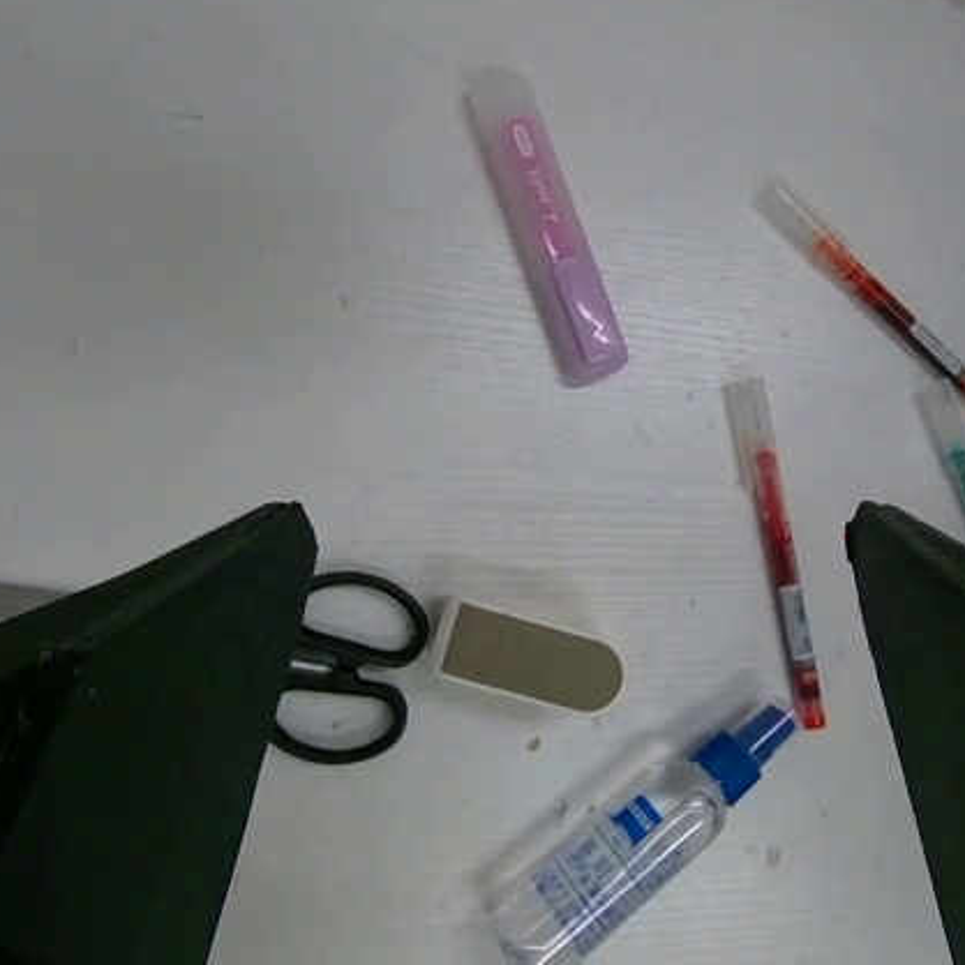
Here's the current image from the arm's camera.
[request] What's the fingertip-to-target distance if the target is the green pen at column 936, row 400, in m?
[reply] Close to 0.280 metres.
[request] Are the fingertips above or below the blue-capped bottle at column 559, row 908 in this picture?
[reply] The fingertips appear above the blue-capped bottle at column 559, row 908 in the picture.
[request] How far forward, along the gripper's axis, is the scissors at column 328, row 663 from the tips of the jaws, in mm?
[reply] 47 millimetres from the fingertips.
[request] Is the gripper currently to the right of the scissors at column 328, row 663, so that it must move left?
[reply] yes
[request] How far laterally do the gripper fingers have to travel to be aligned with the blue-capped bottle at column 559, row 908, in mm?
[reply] Looks like 13 millimetres left.
